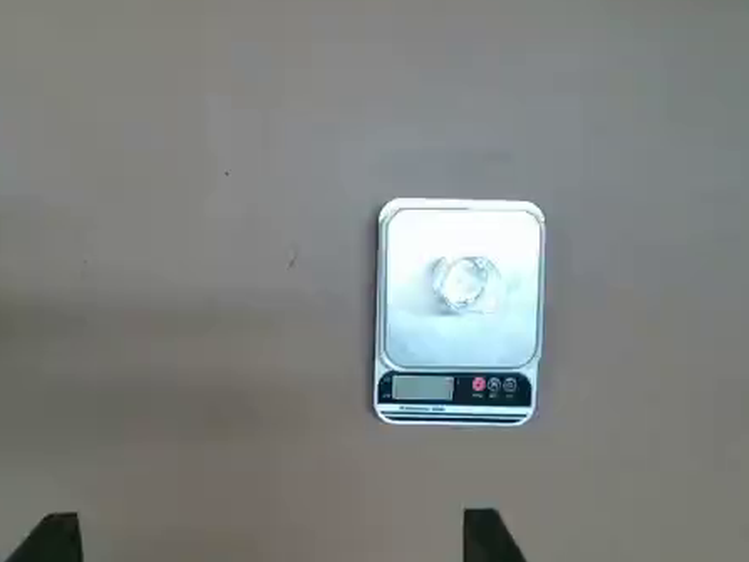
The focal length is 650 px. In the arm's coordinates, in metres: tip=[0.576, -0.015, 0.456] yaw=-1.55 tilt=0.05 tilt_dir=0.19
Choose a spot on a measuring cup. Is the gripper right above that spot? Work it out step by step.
Measuring cup: at (464, 284)
Where the gripper would land: (311, 315)
Error right in the picture ≈ 0.134 m
Error up in the picture ≈ 0.030 m
Picture right, in the arm's axes = (cos(yaw), sin(yaw)) = (cos(-1.55), sin(-1.55)) = (0.021, -1.000)
Picture up, in the arm's axes = (-sin(yaw), cos(yaw)) = (1.000, 0.021)
Move = error right × picture right + error up × picture up = 0.134 × (0.021, -1.000) + 0.030 × (1.000, 0.021) = (0.033, -0.133) m
New position = tip + move = (0.576, -0.015) + (0.033, -0.133) = (0.609, -0.148) m
Distance to move = √(0.033² + (-0.133)²) = 0.137 m
Lined up (within 0.02 m)? 0.137 ≥ 0.02, so no
